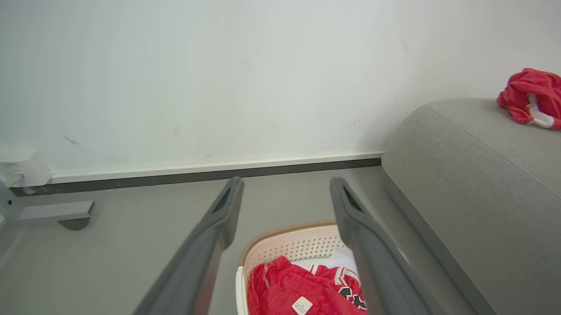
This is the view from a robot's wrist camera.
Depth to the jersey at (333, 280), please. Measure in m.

about 0.439m

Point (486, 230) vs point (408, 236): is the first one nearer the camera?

yes

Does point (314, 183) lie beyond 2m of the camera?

no

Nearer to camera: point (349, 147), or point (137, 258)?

point (137, 258)

